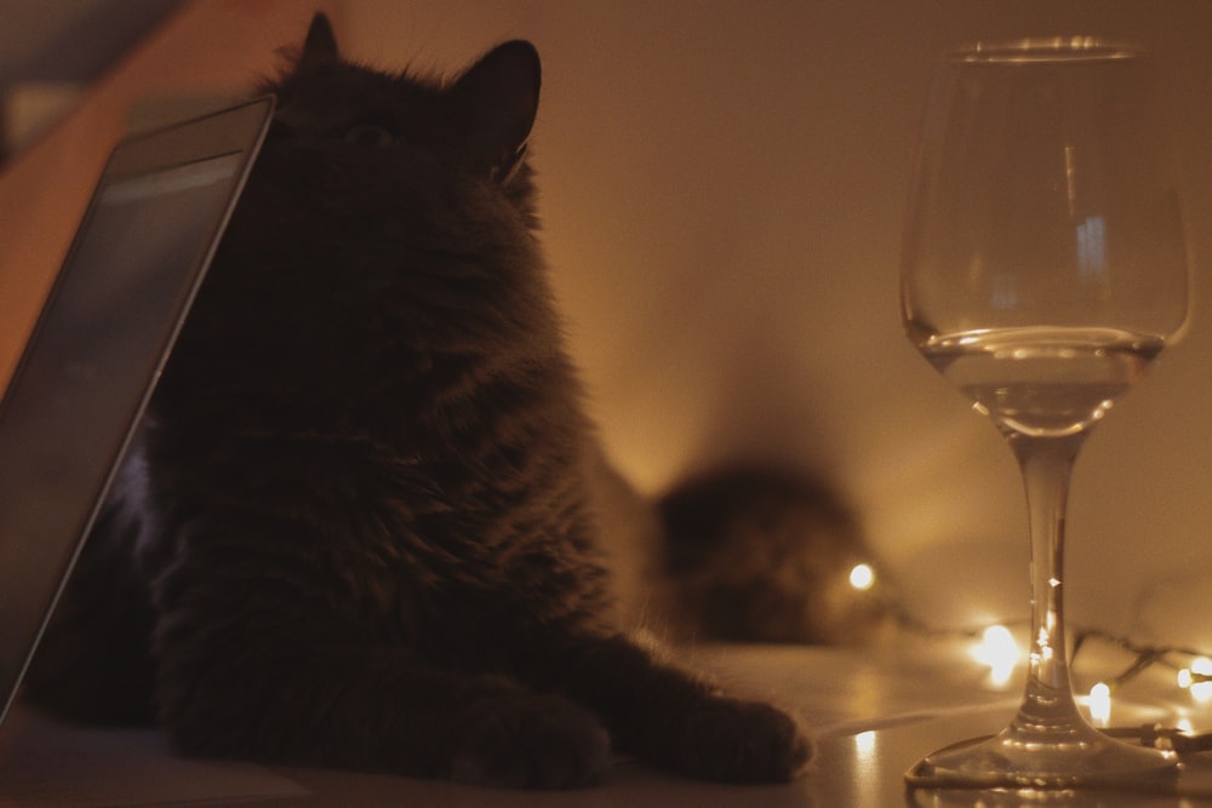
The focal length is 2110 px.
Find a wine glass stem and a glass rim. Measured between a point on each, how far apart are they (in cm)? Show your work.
Wine glass stem: pixel (1047, 584), depth ~ 59.0 cm
Glass rim: pixel (1046, 51), depth ~ 58.3 cm
Offset across the image ~ 14.8 cm
Depth offset = 59.0 - 58.3 = 0.7 cm
Total distance = sqrt(offset across the image**2 + depth offset**2) = sqrt(14.8**2 + 0.7**2) = 14.8 cm
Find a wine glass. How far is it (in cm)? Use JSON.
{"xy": [1046, 322], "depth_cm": 56.7}
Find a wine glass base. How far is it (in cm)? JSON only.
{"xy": [1048, 764], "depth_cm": 58.0}
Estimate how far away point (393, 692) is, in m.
0.647
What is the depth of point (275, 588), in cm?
68.5
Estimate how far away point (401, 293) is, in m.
0.722
